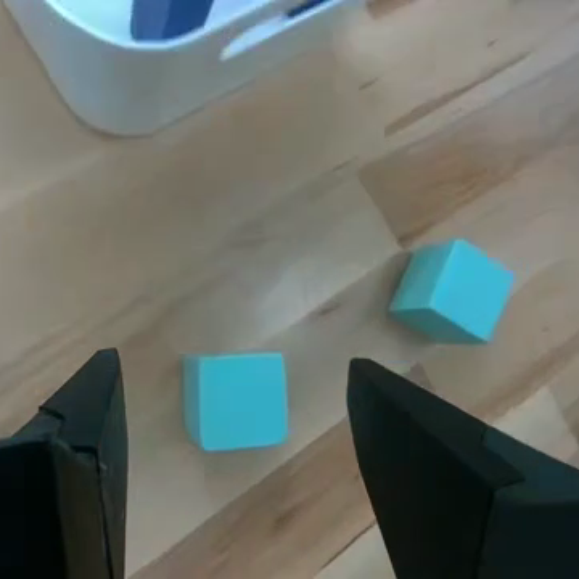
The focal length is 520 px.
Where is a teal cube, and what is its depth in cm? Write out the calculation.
Position in the image: (449, 299)
Edge pixels: (407, 269), (501, 314)
Apparent size = √((501 − 407)² + (314 − 269)²) = 104 px
Physical size ≈ 3.9 cm
Depth = focal length × physical size ÷ apparent size = 520 × 3.9 ÷ 104 = 19.5 cm
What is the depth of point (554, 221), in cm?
24.5
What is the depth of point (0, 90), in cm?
18.7
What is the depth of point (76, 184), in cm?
19.1
